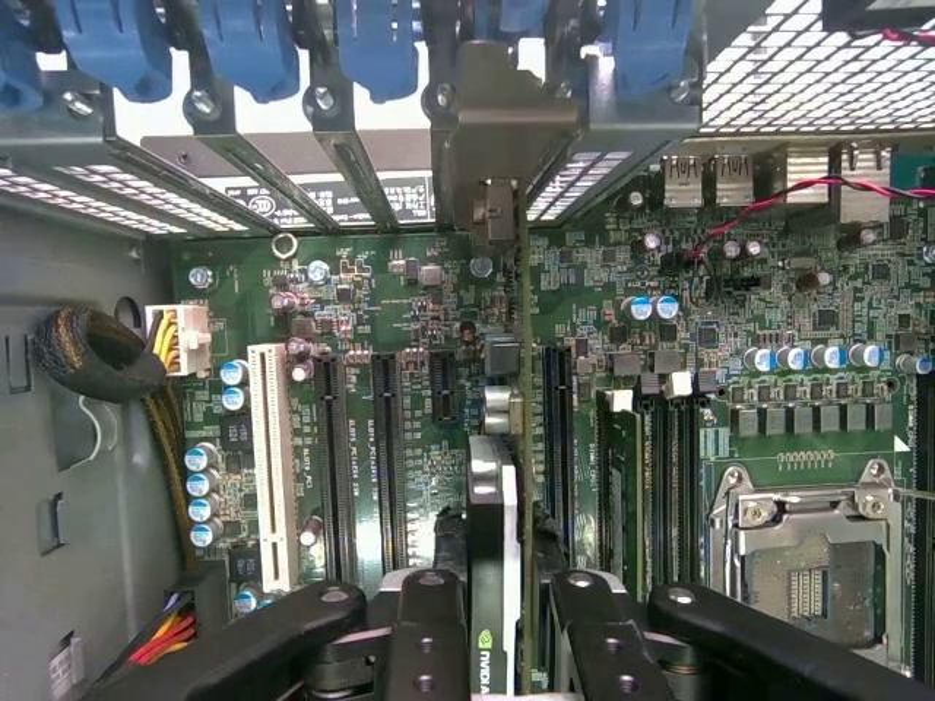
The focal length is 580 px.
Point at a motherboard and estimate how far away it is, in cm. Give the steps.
Position in the image: (725, 402)
Endpoints: (209, 375), (918, 435)
Apparent span = √((918 − 209)² + (435 − 375)²) = 712 px
Actual span ≈ 26.7 cm
Distance from the camera = focal length × actual span / apparent span = 580 × 26.7 / 712 = 21.8 cm
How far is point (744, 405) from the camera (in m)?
0.214
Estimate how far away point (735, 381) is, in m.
0.214
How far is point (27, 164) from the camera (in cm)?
10.6
